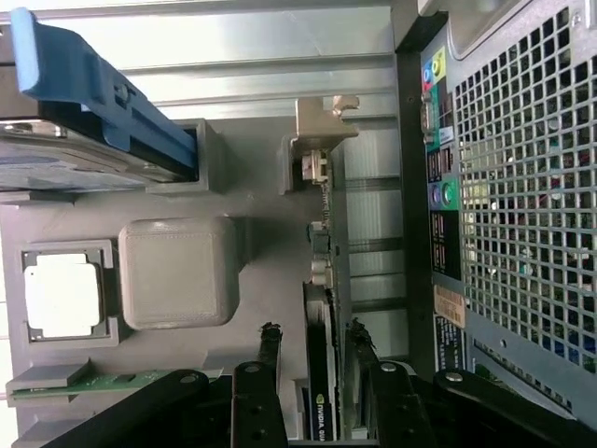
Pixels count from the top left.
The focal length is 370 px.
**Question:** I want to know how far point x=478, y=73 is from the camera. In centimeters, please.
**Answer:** 16.0

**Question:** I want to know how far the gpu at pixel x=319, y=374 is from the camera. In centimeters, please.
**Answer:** 16.1

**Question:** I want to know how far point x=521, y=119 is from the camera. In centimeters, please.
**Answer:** 13.3

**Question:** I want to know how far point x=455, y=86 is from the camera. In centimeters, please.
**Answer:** 17.9

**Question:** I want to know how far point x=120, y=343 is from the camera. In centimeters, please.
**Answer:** 23.2

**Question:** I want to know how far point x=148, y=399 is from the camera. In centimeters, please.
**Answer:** 8.7

